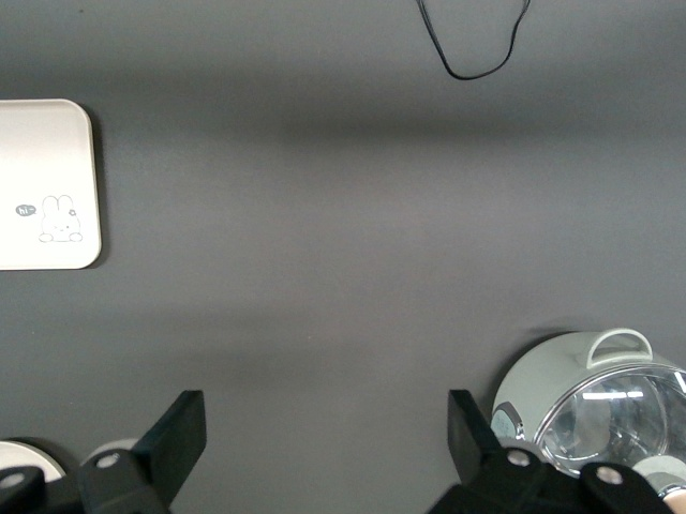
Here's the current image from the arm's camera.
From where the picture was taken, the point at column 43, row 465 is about 584 millimeters away.
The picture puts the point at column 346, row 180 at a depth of 549 millimeters.
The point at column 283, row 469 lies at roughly 595 millimeters from the camera.
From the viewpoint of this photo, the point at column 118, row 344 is 576 millimeters away.
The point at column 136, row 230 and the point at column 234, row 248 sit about 135 millimeters from each other.
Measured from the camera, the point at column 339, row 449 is 591 millimeters away.
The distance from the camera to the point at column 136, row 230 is 559 millimeters.
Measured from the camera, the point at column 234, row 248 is 560 millimeters away.
